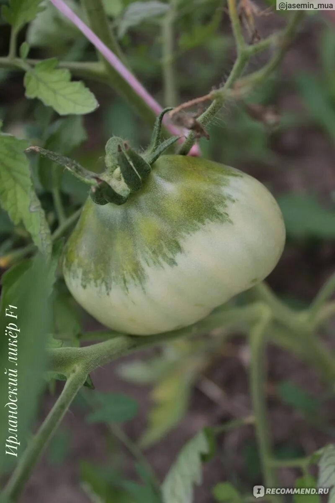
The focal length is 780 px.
- How long is the tomato calyx at x=117, y=166 in actual size in cm? A rough figure will do. Just the number.
= 5
- Give the true size of the tomato at x=173, y=247 along its longest axis. Give it in cm. A rough figure will do. Just the number.
= 8
